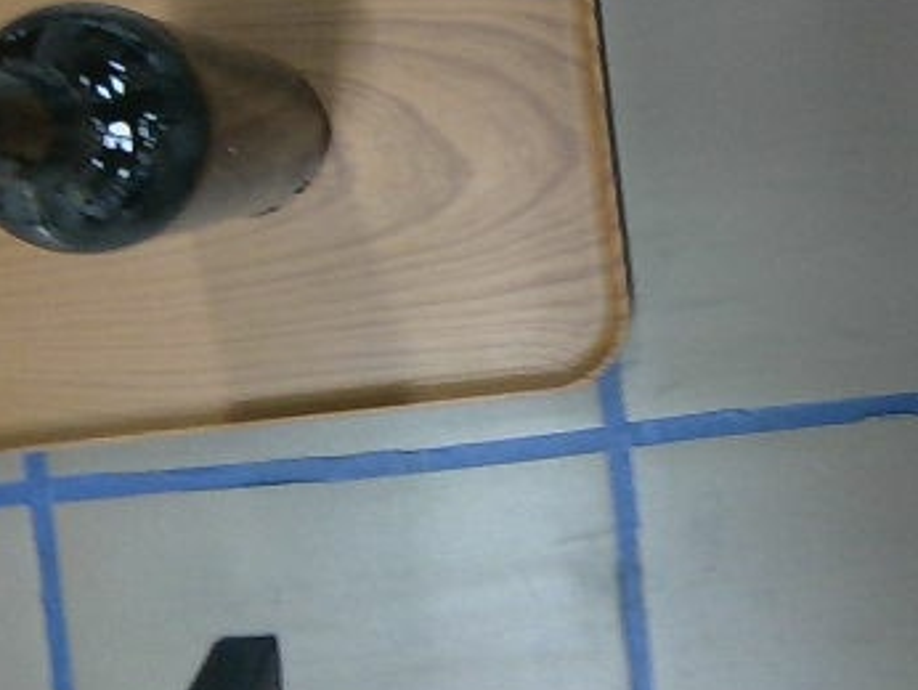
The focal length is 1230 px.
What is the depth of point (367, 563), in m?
0.506
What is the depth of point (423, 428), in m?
0.501
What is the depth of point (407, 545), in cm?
50.4
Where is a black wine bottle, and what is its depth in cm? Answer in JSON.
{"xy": [102, 134], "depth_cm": 32.3}
